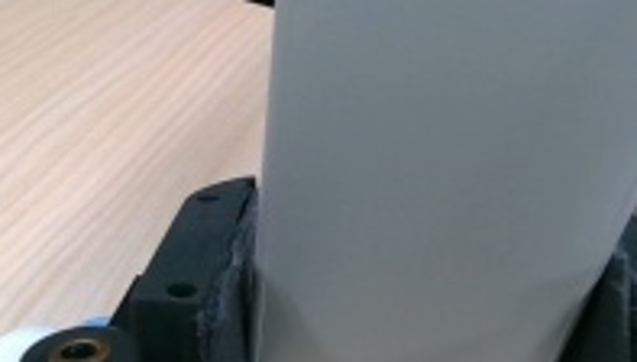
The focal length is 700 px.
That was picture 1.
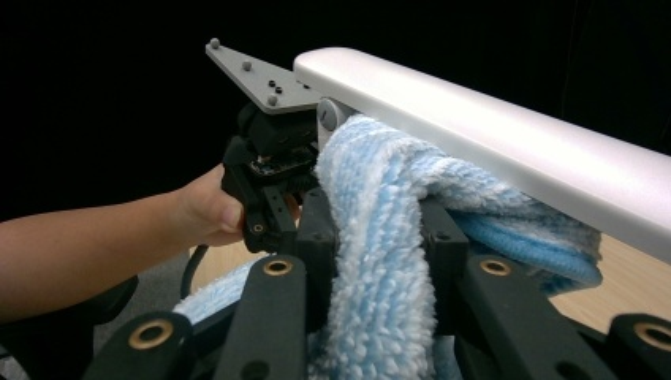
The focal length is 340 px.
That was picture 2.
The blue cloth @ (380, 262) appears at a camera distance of 74 millimetres.
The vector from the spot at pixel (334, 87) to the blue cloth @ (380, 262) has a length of 88 millimetres.
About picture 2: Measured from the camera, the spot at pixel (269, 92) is 208 millimetres away.
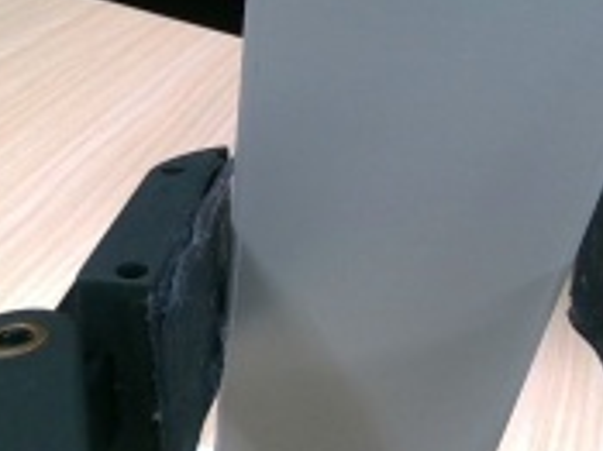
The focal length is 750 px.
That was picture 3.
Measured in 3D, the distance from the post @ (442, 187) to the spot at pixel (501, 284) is 15 millimetres.
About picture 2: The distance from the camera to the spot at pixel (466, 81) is 1543 millimetres.
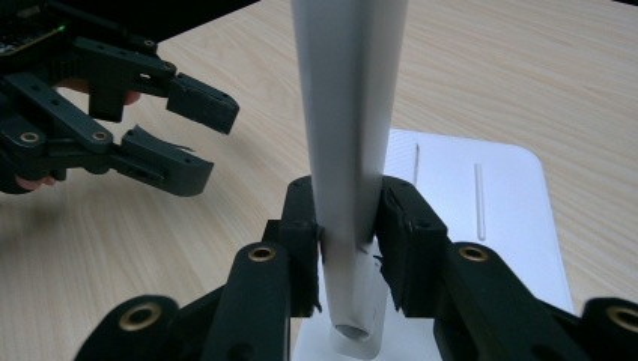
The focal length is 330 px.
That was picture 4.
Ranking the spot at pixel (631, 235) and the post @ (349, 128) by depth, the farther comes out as the spot at pixel (631, 235).
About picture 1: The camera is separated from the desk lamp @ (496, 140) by 72 millimetres.
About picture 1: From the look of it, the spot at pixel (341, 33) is 68 millimetres from the camera.
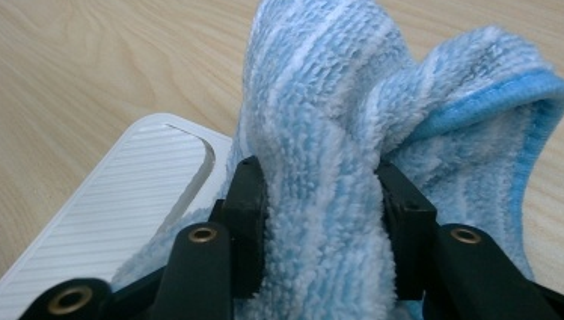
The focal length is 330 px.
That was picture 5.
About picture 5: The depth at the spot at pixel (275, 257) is 68 millimetres.
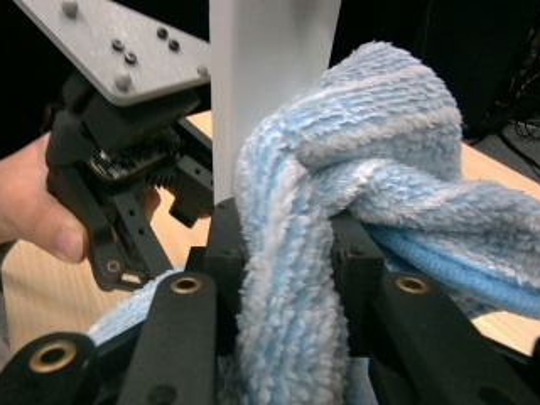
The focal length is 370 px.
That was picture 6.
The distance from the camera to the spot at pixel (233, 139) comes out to 103 millimetres.
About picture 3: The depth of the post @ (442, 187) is 81 millimetres.
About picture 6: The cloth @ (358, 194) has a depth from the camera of 90 millimetres.
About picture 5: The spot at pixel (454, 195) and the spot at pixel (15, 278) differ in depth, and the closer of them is the spot at pixel (454, 195).
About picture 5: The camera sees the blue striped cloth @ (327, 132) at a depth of 71 millimetres.
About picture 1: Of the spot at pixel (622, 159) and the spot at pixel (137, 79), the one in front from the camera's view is the spot at pixel (622, 159).
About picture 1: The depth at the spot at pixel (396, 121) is 72 millimetres.
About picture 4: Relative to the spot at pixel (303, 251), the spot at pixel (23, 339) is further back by 104 millimetres.
